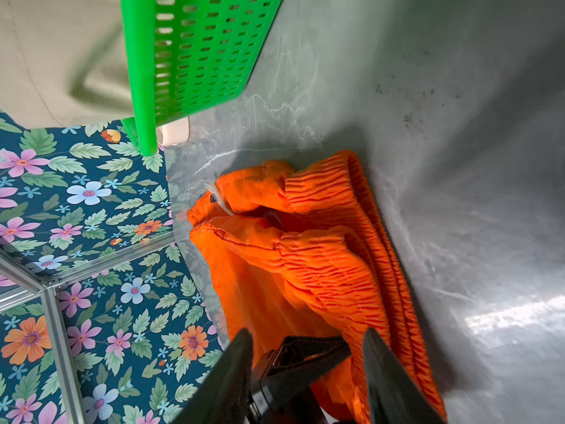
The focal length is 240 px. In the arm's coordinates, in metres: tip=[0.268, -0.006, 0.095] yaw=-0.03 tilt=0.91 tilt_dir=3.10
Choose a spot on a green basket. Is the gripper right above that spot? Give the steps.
Green basket: pixel (191, 52)
Spot straight below the gripper: (413, 254)
Offset right in the picture ≈ -0.105 m
Offset up in the picture ≈ 0.098 m
Picture right, in the arm's axes = (cos(yaw), sin(yaw)) = (cos(-0.03), sin(-0.03)) = (1.000, -0.030)
Picture up, in the arm's axes = (-sin(yaw), cos(yaw)) = (0.030, 1.000)
Move = offset right × picture right + offset up × picture up = -0.105 × (1.000, -0.030) + 0.098 × (0.030, 1.000) = (-0.102, 0.101) m
Goal = tip + move = (0.268, -0.006) + (-0.102, 0.101) = (0.166, 0.095) m
Length of the move = √((-0.102)² + 0.101²) = 0.144 m
Lined up (within 0.02 m)? 0.144 ≥ 0.02, so no
